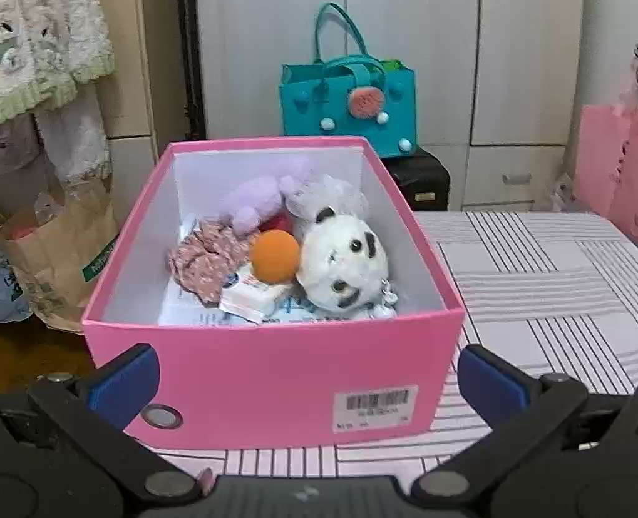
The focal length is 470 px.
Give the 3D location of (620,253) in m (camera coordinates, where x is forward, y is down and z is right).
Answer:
(0.500, -0.004, 0.378)

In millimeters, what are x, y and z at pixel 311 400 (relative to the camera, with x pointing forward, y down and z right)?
(261, 81, -4)

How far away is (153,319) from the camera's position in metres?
0.368

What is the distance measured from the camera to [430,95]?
1.147 meters

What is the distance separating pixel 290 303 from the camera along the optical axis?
39.3 cm

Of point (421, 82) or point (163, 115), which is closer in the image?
point (421, 82)

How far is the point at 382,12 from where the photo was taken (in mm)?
1017

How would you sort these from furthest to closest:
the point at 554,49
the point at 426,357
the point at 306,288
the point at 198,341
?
the point at 554,49, the point at 306,288, the point at 426,357, the point at 198,341

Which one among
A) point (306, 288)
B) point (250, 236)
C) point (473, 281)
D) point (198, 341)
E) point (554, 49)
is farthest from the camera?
point (554, 49)

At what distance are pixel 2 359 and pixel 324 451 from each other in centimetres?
132.3

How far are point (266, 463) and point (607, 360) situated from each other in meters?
0.299

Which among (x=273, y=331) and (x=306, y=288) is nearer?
(x=273, y=331)

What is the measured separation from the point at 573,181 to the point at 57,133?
1.441m

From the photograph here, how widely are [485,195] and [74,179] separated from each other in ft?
3.848

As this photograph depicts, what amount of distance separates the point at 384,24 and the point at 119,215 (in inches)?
37.21

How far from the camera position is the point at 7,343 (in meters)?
1.227

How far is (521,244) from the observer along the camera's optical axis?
515 mm

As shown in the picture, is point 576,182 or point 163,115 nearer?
point 576,182

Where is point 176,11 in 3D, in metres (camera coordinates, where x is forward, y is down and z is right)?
(1.195, -0.727, -0.417)

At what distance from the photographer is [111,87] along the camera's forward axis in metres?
1.130

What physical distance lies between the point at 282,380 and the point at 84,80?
3.268 feet

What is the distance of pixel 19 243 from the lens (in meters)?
0.923

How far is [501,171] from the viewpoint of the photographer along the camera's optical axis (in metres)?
1.293
